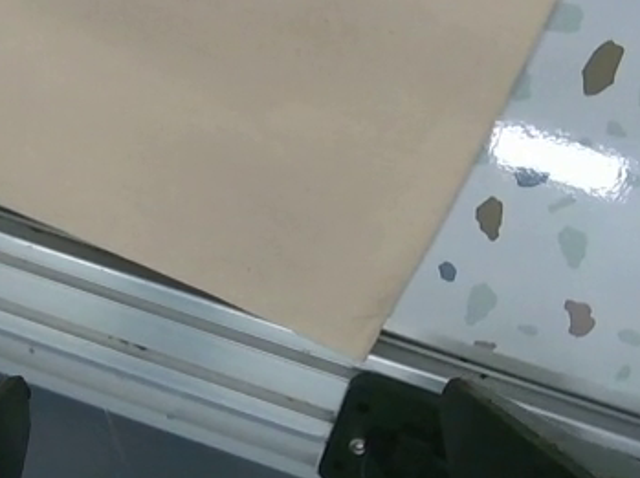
**Question:** fingertips to the beige cloth near (231, 65), forward component along the approach axis only?
(1) 4.5 in
(2) 2.7 in
(3) 1.7 in
(4) 7.5 in
**Answer:** (4) 7.5 in

